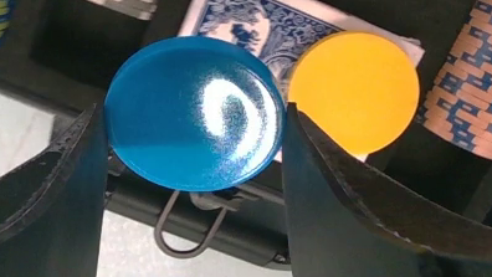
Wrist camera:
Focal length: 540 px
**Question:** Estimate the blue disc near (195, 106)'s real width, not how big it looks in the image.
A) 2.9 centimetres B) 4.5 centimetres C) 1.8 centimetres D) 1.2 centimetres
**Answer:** B)

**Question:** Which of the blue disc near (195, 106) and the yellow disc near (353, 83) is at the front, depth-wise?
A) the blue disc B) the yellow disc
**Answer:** A)

